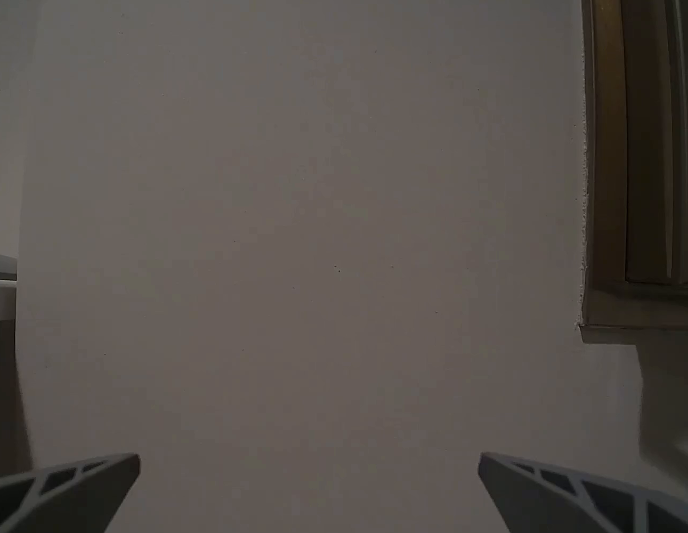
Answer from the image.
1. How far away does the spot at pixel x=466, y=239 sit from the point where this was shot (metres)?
0.266 metres.
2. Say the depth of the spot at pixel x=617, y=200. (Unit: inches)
10.9 inches.
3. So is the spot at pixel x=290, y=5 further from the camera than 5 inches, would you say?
Yes.
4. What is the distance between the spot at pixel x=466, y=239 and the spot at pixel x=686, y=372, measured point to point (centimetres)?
16.0 centimetres.
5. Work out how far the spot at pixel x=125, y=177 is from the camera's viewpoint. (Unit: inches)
9.2 inches.
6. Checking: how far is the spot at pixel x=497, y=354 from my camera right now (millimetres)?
266 millimetres.
